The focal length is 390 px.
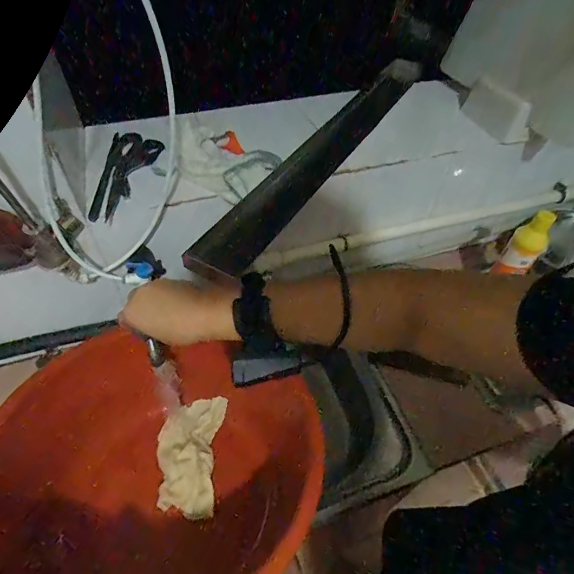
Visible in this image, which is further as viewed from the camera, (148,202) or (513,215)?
(513,215)

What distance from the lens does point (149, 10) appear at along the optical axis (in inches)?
13.77

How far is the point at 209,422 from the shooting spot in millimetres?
625

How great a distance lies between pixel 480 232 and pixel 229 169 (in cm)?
63.1

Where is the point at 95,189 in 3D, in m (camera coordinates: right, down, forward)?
(-0.276, -0.140, 0.556)

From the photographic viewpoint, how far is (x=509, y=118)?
650 millimetres

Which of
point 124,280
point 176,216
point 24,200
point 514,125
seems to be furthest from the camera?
point 514,125

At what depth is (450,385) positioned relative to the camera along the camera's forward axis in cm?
62.1

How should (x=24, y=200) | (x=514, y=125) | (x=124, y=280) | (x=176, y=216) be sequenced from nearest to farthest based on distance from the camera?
(x=24, y=200), (x=124, y=280), (x=176, y=216), (x=514, y=125)

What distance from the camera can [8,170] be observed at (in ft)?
1.41

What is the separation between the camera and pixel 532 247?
2.189ft

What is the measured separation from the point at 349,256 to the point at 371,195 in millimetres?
119

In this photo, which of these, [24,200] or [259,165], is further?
[259,165]

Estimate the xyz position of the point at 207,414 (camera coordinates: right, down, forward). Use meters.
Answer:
(-0.129, 0.207, 0.628)

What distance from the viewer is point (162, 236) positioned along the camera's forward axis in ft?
1.96

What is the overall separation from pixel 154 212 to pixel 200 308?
209 millimetres

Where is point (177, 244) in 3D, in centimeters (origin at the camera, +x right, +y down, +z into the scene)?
(-17.1, -6.7, 60.7)

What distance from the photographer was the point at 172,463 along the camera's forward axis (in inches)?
21.62

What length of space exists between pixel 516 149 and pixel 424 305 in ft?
1.12

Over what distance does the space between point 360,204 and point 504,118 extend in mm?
269

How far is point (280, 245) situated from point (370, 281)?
0.19 m

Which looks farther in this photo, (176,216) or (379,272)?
(379,272)

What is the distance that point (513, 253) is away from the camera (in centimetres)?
67.8
